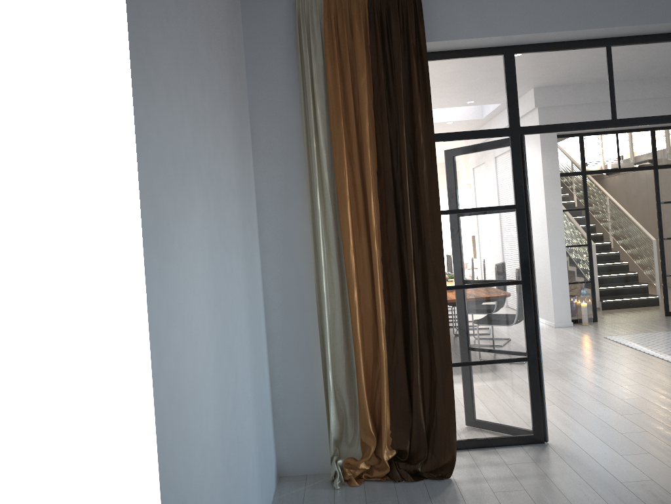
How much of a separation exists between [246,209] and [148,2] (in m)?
1.66

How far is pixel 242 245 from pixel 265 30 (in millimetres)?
1530

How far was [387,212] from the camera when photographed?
11.9ft

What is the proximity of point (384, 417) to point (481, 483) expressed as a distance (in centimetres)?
67

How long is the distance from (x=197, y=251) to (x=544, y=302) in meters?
7.33

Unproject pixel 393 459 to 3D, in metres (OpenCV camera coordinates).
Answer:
(0.36, 1.39, 3.62)

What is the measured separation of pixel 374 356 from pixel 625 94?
245 cm

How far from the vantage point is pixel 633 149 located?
8301mm

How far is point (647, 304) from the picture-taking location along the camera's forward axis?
30.4ft

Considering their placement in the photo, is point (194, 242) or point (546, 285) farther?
point (546, 285)

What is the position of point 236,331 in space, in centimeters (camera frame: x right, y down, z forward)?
(-46, 44, 270)

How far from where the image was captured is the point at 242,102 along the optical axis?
137 inches

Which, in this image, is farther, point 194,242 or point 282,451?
point 282,451

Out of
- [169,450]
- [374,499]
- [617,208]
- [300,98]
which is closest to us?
[169,450]

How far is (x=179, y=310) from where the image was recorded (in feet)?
5.88

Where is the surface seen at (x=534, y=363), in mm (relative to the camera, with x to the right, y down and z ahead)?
(1347, 860, 3934)

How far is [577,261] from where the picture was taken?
8308 mm

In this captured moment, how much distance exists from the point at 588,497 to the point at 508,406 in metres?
0.88

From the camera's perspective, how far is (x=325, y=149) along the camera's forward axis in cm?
368

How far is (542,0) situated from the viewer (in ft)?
12.2

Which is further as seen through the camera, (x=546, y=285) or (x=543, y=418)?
(x=546, y=285)

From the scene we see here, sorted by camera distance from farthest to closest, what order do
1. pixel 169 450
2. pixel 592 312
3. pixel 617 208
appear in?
pixel 617 208
pixel 592 312
pixel 169 450

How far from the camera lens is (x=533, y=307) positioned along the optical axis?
3.94 metres
